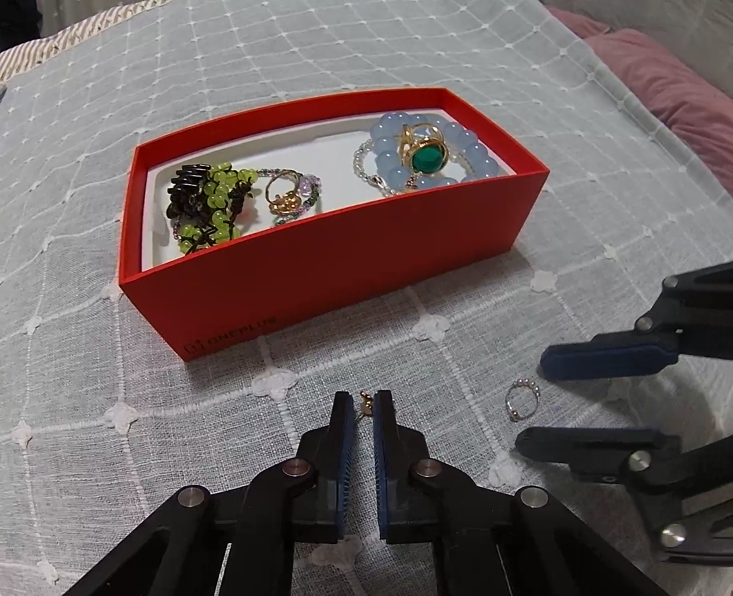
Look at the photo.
### Depth of the surface at (545, 374) from the viewer?
roughly 131mm

### How far is the surface at (572, 191) from the surface at (320, 369)?
roughly 228mm

### Compute the norm of the vector from the surface at (89, 294) to the surface at (506, 74).
roughly 531mm

